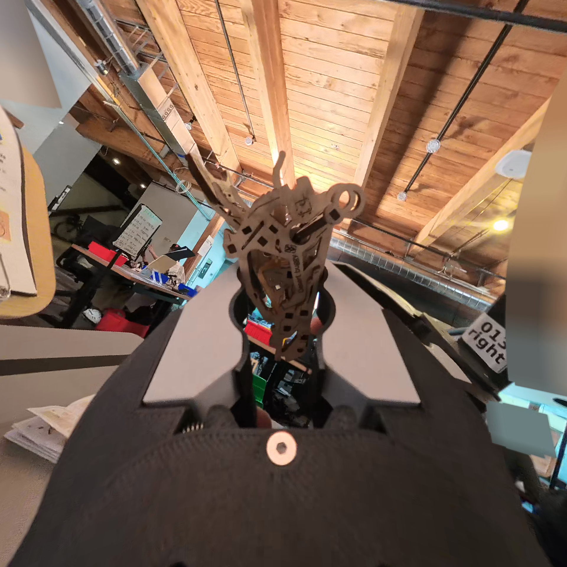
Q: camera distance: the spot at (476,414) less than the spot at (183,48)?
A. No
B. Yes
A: B.
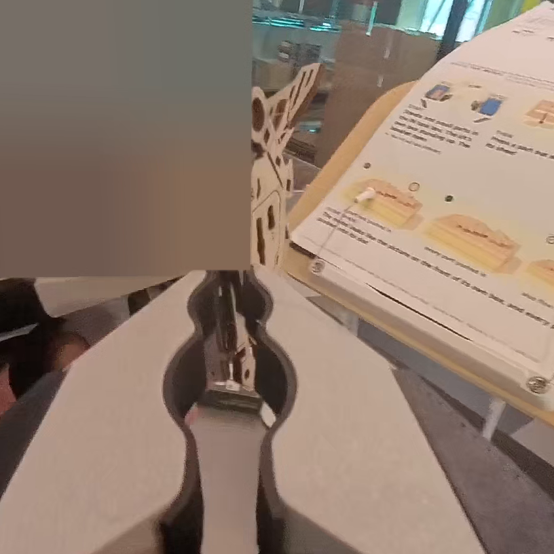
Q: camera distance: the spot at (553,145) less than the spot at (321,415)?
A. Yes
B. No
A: B.
